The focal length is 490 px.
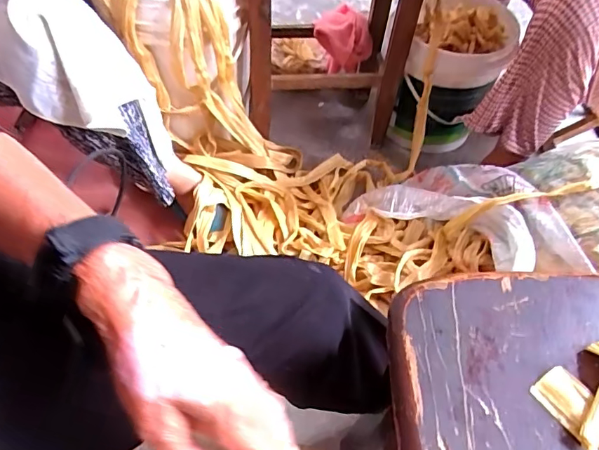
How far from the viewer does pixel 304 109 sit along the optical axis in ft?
4.046

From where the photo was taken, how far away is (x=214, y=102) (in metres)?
0.928

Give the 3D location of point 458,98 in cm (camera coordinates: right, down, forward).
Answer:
(32.9, -25.8, 104.7)

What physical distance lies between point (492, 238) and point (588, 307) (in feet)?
1.404

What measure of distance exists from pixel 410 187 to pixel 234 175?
0.345 meters

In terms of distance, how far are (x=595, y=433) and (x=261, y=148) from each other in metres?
0.785

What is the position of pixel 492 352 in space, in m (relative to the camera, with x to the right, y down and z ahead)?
(0.158, 0.106, 0.399)

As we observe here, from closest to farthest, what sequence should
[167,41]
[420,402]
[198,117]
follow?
1. [420,402]
2. [167,41]
3. [198,117]

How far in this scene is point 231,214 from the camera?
3.043ft

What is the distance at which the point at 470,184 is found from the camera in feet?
2.959

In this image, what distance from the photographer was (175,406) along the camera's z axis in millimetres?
251

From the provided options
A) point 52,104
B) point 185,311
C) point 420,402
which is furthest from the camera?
point 52,104

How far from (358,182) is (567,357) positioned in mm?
685

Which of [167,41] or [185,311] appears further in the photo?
[167,41]

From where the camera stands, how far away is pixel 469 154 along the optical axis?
3.752 ft

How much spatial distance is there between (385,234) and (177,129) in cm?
46.1

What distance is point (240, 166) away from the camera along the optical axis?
3.214 ft

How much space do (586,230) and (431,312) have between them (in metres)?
0.479

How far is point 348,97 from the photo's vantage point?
1229 millimetres

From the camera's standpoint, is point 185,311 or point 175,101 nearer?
point 185,311

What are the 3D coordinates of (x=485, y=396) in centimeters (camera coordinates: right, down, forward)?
(14.4, 13.5, 37.4)

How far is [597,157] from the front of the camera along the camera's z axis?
84.5cm

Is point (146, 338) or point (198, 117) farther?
point (198, 117)
